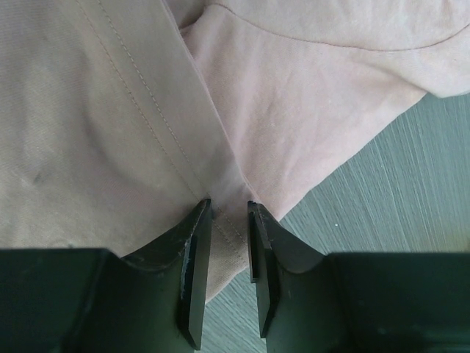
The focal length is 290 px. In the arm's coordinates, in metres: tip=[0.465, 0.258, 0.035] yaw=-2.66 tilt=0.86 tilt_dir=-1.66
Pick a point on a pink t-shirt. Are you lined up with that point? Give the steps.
Pink t-shirt: pixel (96, 133)
Where the gripper would land if lowered vertically: (230, 210)
Error right in the image ≈ -0.060 m
Error up in the image ≈ 0.040 m
Image right, in the arm's axes = (cos(yaw), sin(yaw)) = (cos(-2.66), sin(-2.66)) = (-0.886, -0.463)
Image up, in the arm's axes = (-sin(yaw), cos(yaw)) = (0.463, -0.886)
Move = error right * image right + error up * image up = -0.060 * (-0.886, -0.463) + 0.040 * (0.463, -0.886) = (0.072, -0.008) m
Goal = tip + move = (0.465, 0.258) + (0.072, -0.008) = (0.537, 0.250) m
Length of the move = sqrt(0.072^2 + (-0.008)^2) = 0.072 m
Lined up (within 0.02 m)? 0.072 >= 0.02, so no
